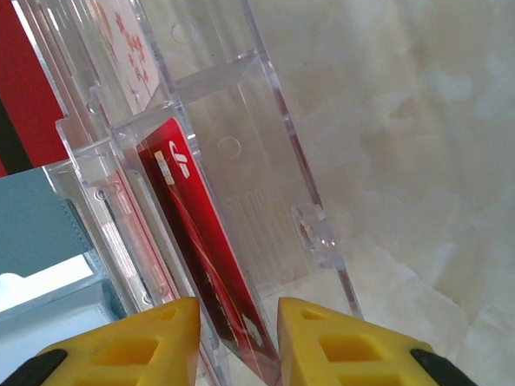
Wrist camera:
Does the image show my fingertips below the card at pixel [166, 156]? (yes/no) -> Yes.
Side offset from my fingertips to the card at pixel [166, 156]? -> Left by 21 mm.
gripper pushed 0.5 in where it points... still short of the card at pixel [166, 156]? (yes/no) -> Yes.
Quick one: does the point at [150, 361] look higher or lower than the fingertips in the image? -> Lower.
